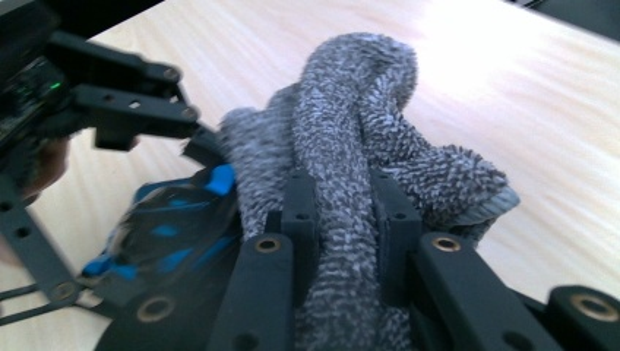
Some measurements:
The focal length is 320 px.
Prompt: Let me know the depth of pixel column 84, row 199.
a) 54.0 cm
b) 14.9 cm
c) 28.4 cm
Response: c

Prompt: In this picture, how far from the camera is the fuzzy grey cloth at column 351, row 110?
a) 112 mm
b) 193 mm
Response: a

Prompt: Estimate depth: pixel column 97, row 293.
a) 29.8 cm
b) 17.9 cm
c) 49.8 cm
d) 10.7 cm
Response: d

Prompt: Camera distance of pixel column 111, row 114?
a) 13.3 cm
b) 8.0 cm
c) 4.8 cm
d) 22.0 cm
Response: a

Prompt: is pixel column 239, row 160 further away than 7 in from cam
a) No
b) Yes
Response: a

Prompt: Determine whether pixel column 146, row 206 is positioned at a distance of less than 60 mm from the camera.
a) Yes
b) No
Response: b

